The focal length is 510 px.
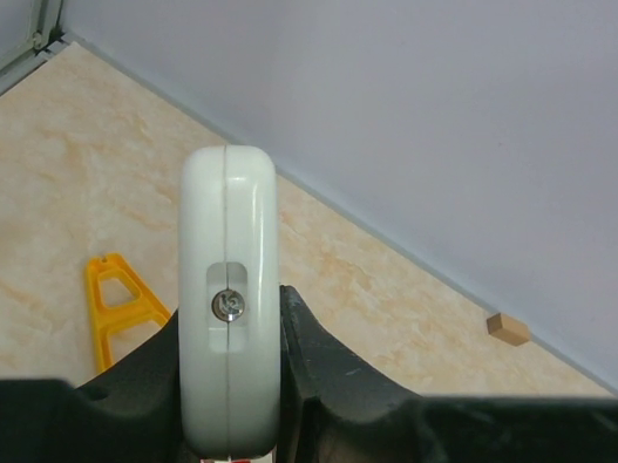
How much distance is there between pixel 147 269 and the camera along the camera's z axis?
48.8cm

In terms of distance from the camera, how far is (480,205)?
0.68 m

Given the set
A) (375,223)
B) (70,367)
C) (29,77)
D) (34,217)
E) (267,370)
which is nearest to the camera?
(267,370)

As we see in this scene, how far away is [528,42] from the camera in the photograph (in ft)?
1.76

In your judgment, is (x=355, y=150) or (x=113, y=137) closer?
(x=113, y=137)

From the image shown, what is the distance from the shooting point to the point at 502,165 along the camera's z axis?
0.63 m

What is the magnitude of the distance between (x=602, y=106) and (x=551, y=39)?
0.309 ft

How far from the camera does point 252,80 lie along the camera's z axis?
2.045 feet

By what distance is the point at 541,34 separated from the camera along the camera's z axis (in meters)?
0.53

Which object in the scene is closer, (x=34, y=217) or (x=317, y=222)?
(x=34, y=217)

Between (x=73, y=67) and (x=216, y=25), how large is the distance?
0.592 feet

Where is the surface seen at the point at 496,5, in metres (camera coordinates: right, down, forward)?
(0.181, -0.221, 0.518)

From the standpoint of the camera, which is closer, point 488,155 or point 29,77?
point 29,77

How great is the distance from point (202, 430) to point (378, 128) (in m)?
0.58

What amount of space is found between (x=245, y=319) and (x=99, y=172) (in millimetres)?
490

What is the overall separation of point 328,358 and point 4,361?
0.38 meters

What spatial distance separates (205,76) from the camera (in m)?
0.63

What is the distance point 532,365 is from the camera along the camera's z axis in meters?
0.74

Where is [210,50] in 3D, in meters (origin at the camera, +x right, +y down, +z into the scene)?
(-0.121, -0.221, 0.609)

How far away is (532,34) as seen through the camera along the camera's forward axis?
1.737 ft

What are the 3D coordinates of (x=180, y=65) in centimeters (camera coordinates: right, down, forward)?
(-16.5, -21.2, 63.0)

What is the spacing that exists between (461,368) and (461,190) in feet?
0.73

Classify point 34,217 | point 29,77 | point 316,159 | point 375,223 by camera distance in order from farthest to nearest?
point 375,223
point 316,159
point 29,77
point 34,217
